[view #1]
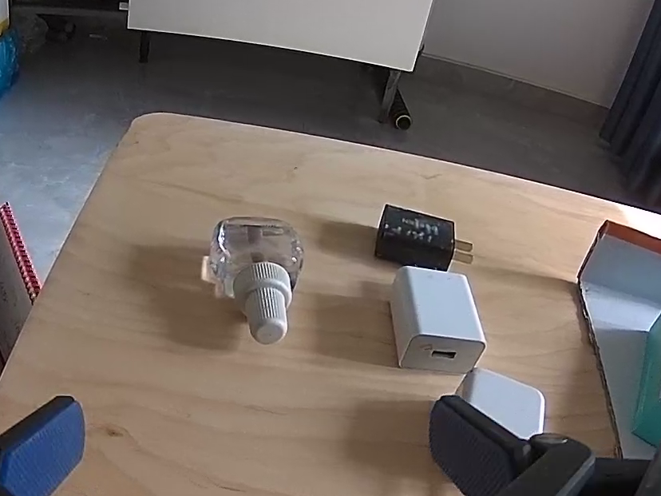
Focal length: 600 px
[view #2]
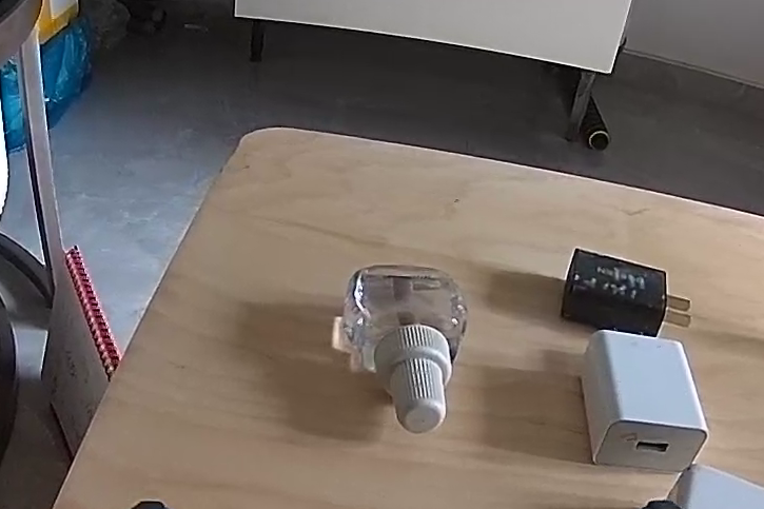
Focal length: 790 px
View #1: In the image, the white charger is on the right.
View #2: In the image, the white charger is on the right.
